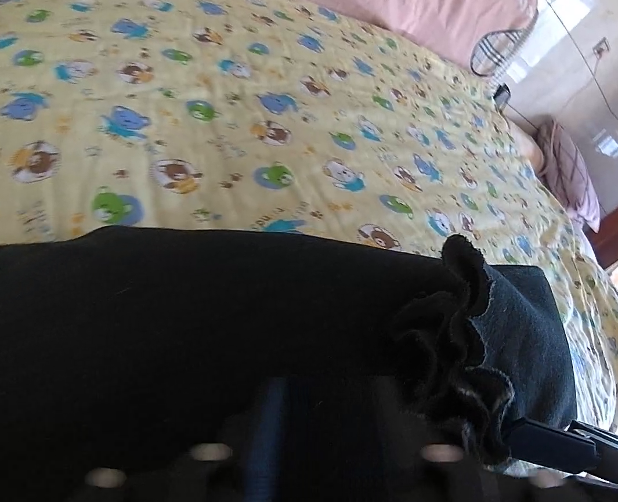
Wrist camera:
- Given 0.06 meters, is the frilled hem near column 455, row 345 nearer the camera than that? (yes/no)
- No.
- the surface at column 306, row 313 further from lens than the yellow bear-print bedsheet near column 217, row 95
(yes/no)
- No.
- Which one is closer up, the surface at column 524, row 187 or the dark pants near column 148, row 345?
- Of the surface at column 524, row 187 and the dark pants near column 148, row 345, the lower depth value goes to the dark pants near column 148, row 345.
- Length of the straight line joining the dark pants near column 148, row 345 and the surface at column 593, row 87, in metres? A rough figure will do.
- Straight-line distance, the dark pants near column 148, row 345 to the surface at column 593, row 87: 1.83 meters.
- Figure out the depth difference between the surface at column 566, row 173 and the closer surface at column 481, row 375
(in metres) A rough figure will do.
- Compared with the surface at column 481, row 375, the surface at column 566, row 173 is farther from the lens by 1.07 meters.
